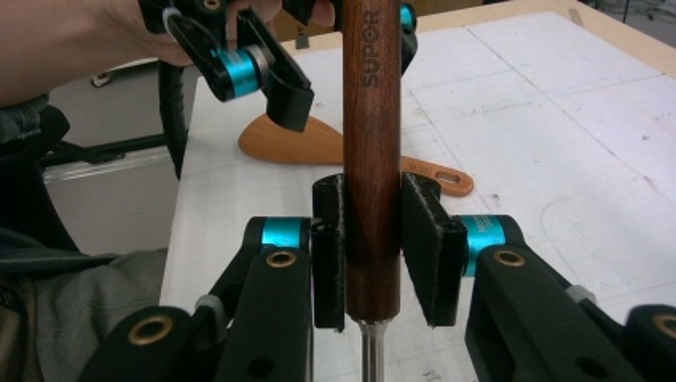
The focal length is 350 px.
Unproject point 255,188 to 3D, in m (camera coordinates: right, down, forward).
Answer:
(-0.072, -0.002, 0.304)

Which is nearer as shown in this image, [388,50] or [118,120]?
[388,50]

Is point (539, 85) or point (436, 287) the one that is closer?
point (436, 287)

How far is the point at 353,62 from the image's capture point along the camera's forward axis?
9.2 centimetres

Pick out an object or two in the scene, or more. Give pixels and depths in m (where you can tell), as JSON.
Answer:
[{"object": "light wooden spatula", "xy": [319, 145], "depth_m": 0.326}, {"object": "thin metal shank", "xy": [367, 350]}]

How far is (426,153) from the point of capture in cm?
31.3

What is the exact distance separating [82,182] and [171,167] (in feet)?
1.15

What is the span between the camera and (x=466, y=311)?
0.697 feet

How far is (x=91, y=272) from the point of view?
315 millimetres

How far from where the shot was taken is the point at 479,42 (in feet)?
1.46

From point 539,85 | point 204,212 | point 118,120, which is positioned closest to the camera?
point 204,212

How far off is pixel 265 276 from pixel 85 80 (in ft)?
7.95

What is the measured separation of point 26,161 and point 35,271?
0.352 ft

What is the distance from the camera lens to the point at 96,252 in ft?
3.54

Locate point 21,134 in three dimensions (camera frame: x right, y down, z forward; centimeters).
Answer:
(-29.2, -5.2, 31.7)

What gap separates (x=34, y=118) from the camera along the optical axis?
319 mm

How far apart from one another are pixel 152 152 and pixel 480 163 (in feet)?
4.62

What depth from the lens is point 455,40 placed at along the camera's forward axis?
454 mm
